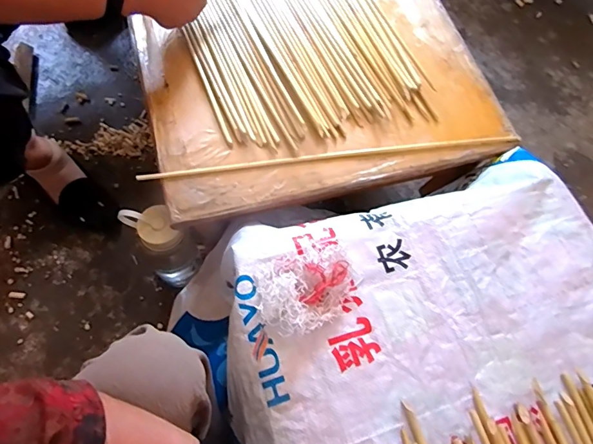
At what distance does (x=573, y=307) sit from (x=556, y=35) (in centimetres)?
86.7

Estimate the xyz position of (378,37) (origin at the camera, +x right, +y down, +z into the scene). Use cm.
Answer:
(13.8, -31.4, 73.0)

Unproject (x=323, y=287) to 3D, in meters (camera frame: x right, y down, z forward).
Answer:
(0.030, 0.072, 0.469)

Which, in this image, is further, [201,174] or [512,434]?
[201,174]

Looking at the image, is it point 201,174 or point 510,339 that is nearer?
point 510,339

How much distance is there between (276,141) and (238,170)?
0.073m

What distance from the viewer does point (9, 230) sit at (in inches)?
30.96

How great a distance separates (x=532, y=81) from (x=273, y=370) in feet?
3.103

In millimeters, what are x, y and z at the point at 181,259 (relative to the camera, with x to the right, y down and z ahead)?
(-210, 68, 785)

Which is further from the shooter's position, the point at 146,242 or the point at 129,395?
the point at 146,242

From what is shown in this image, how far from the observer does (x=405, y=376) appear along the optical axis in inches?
18.25

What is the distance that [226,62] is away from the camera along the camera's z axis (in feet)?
2.227

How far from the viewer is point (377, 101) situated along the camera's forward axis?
25.96 inches

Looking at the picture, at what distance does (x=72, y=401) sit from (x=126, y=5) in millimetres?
500

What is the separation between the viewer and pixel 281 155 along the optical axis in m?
0.621

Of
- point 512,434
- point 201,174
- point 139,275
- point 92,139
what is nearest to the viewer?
point 512,434

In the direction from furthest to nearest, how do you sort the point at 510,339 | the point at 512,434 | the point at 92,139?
the point at 92,139
the point at 510,339
the point at 512,434

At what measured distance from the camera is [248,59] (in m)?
0.692

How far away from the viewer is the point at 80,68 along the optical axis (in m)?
0.941

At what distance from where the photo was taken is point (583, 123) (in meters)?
0.971

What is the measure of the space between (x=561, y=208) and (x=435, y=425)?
1.056 ft

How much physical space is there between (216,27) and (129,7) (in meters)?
0.161

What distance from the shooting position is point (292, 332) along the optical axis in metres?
0.445
